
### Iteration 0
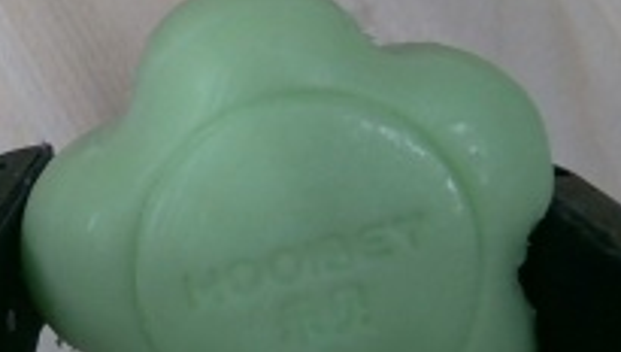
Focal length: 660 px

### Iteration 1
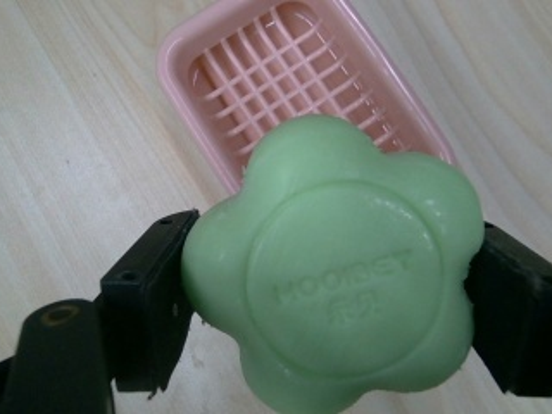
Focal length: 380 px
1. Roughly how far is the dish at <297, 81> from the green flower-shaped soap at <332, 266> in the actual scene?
About 121 millimetres
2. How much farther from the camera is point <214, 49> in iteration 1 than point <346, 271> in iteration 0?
92 millimetres
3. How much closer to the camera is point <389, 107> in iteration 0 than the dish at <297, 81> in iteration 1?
98 millimetres
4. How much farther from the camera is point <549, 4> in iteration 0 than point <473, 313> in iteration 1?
85 millimetres
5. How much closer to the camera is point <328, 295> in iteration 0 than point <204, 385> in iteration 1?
106 millimetres
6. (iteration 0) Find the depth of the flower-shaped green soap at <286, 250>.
About 70 millimetres
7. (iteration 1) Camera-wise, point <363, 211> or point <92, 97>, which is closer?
Point <363, 211>
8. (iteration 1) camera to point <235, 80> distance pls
About 168 millimetres
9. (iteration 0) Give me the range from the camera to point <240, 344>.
About 71 millimetres
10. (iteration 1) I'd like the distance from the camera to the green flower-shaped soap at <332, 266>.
About 69 millimetres
